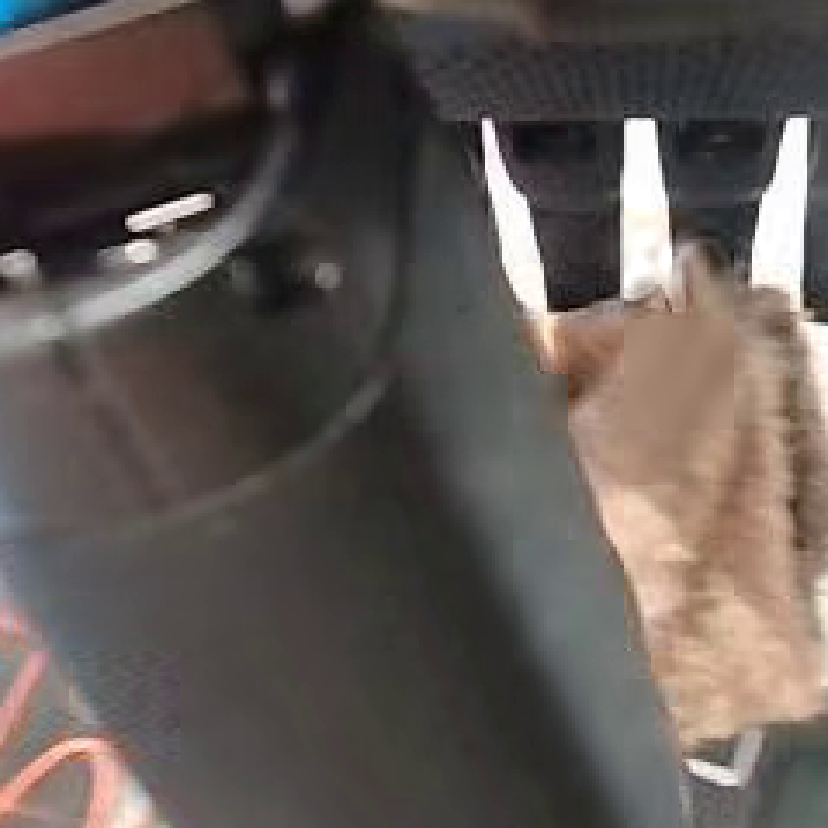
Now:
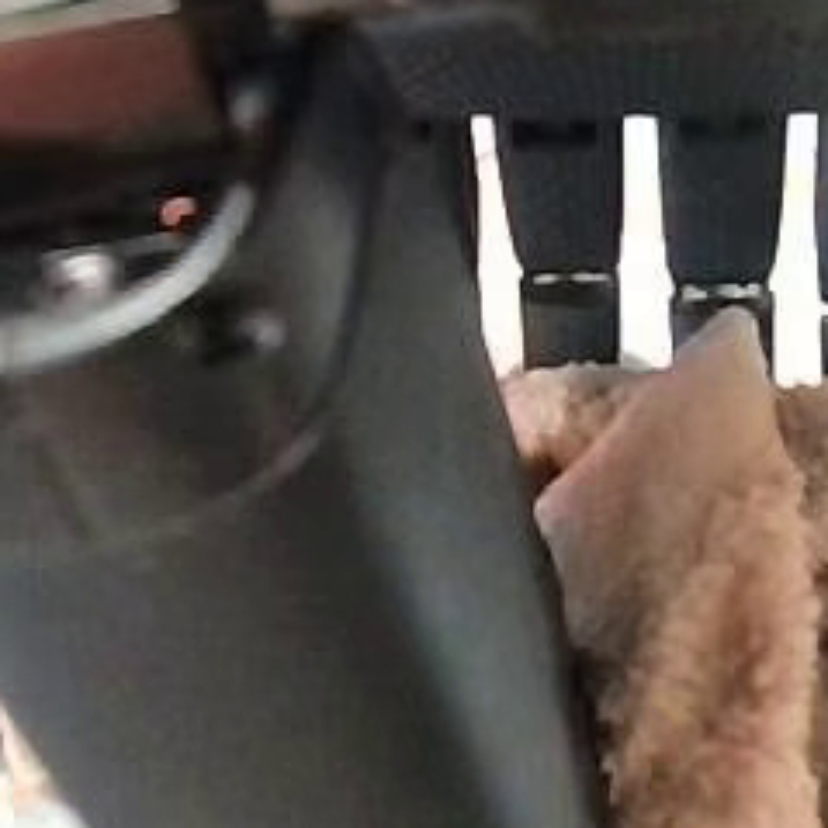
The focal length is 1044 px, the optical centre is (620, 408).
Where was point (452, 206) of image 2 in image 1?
on the gripper
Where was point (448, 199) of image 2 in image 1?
on the gripper
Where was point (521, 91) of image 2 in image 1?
on the gripper
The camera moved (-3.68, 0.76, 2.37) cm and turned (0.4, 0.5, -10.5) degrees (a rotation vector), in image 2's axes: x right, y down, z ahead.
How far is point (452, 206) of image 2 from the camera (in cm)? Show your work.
Same point in image 1: it moves with the camera, so can't triangulate
Estimated depth ≈ 7.2 cm
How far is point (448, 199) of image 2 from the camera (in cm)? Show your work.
Same point in image 1: it moves with the camera, so can't triangulate
Estimated depth ≈ 7.2 cm
